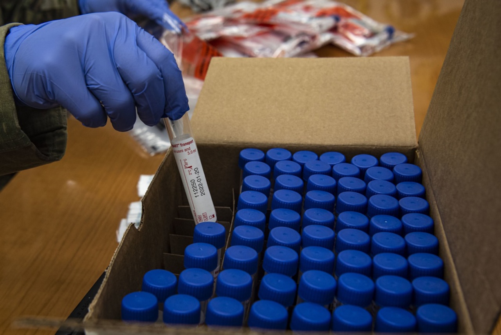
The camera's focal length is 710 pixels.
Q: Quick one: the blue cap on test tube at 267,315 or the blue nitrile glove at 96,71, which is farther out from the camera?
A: The blue nitrile glove is the more distant one.
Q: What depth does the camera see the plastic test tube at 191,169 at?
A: Looks like 447 mm.
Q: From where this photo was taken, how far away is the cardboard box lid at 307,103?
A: Maybe 517 mm.
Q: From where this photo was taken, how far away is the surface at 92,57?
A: 433 mm, roughly.
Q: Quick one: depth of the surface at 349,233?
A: Close to 404 mm.
